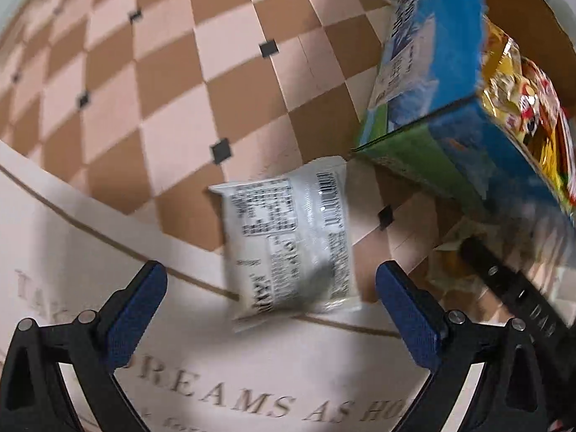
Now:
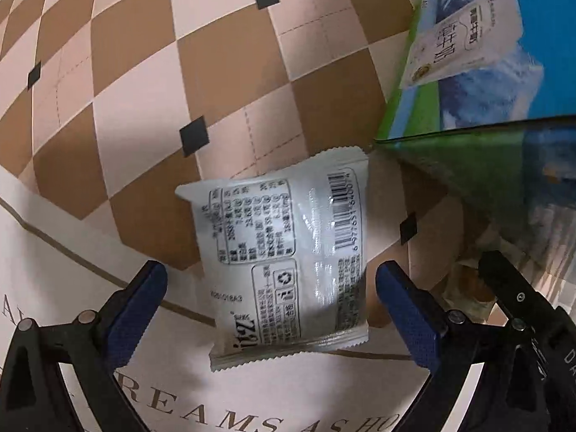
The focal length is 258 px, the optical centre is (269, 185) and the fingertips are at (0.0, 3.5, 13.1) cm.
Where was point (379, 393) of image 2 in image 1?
[381, 374]
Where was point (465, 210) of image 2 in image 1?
[436, 204]
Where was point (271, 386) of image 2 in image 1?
[283, 360]
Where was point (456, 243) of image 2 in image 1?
[431, 231]
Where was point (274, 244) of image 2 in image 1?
[281, 220]
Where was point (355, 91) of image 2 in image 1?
[336, 116]
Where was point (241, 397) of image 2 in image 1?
[256, 373]
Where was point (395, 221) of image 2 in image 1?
[373, 211]
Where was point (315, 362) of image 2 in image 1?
[320, 336]
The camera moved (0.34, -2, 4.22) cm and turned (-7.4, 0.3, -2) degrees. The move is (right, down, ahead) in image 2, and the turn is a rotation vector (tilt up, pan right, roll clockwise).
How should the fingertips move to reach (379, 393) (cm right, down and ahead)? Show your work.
Match in image 1: (381, 374)
Lens distortion: too large to triangulate
Estimated depth ≈ 13.2 cm
Right of the camera ≈ 8.2 cm
Down from the camera ≈ 15.6 cm
From the fingertips = (right, down, depth) − fingertips = (8.2, 15.6, 13.2) − (0.0, 3.5, 13.1) = (8.2, 12.1, 0.1) cm
Would the fingertips close on that exact spot? no
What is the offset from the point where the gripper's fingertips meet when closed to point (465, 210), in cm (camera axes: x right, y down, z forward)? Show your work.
Match in image 1: (436, 204)
Lens distortion: large, but it has little effect on this depth
Corrected for the turn = (436, 204) rotated by (7.4, -0.3, 2) degrees = (433, 176)
Disparity in y = 176 − 210 = -34 px
Pixels from centre = 176 − 185 = -9 px
Depth = (focal length × move down − pixels from centre × move ahead) / disparity = (258 × (-2) − (-9) × 4.22) / (-34) = (-516 − (-37.98)) / (-34) = -478.02 / (-34) = 14.1 cm
Right of the camera ≈ 13.7 cm
Down from the camera ≈ 1.7 cm
From the fingertips = (right, down, depth) − fingertips = (13.7, 1.7, 14.1) − (0.0, 3.5, 13.1) = (13.7, -1.8, 1.0) cm
Would the fingertips close on that exact spot? no
